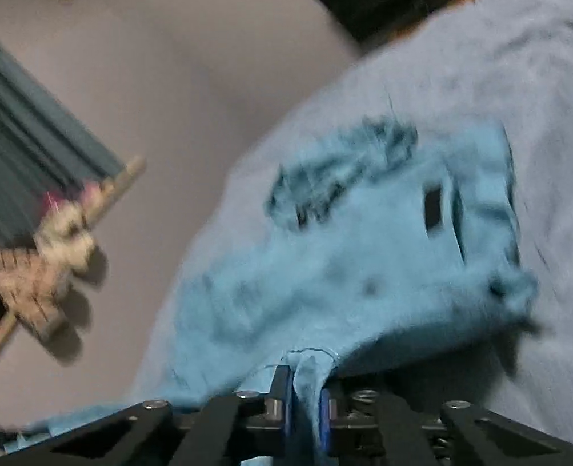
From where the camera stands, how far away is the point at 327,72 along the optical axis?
7.907ft

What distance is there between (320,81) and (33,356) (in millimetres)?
2169

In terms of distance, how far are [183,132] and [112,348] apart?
56.80 inches

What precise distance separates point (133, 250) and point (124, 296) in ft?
0.867

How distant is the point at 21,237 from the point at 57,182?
436 mm

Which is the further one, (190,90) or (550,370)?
(190,90)

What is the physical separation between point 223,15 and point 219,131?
81.6cm

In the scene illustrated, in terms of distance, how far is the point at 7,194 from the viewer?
2.095m

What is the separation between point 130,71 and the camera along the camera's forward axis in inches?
101.74

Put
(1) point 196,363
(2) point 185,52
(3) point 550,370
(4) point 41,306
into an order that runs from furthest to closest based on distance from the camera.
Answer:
(2) point 185,52 → (4) point 41,306 → (1) point 196,363 → (3) point 550,370

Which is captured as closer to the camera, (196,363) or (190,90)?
(196,363)

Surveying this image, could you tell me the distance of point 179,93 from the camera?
277.9 cm

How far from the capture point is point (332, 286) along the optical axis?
561mm

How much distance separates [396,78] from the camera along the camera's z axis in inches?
38.58

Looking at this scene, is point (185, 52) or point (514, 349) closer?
point (514, 349)

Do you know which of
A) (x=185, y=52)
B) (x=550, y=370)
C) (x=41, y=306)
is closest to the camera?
(x=550, y=370)

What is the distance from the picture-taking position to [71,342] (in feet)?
6.006

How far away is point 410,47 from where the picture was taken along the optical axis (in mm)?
1102

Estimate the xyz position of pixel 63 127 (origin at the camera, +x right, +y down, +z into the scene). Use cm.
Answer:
(-129.2, -63.7, 219.5)

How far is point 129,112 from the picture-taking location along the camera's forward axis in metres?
2.485

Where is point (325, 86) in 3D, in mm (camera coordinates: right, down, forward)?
(228, -891, 2475)

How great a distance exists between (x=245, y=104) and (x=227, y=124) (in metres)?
0.224

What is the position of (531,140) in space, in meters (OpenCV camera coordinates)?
(0.283, -0.113, 0.433)
